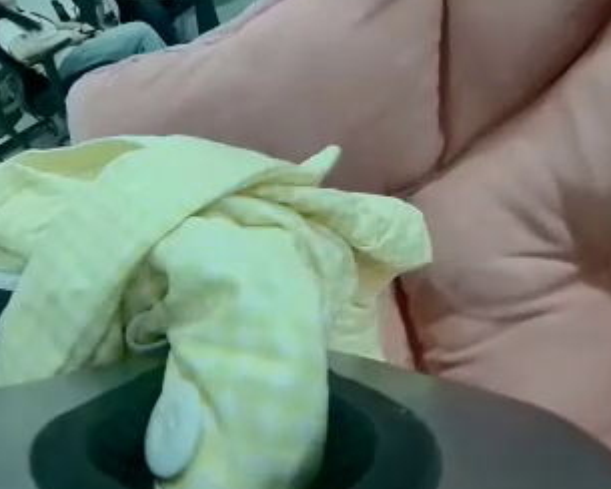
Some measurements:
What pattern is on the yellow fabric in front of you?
Pale checks
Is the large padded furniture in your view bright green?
No, it's pink.
Which of the cloth at (x=227, y=347) or the spot at pixel (x=383, y=171) is the shorter distance from the camera?
The cloth at (x=227, y=347).
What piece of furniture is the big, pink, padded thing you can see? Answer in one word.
Sofa
